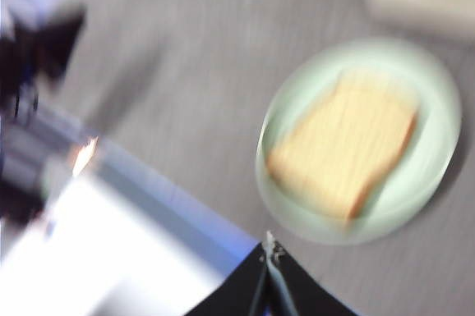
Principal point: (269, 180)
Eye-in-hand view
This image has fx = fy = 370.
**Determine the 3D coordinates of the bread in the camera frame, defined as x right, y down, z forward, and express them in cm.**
8.1, -4.1, 37.4

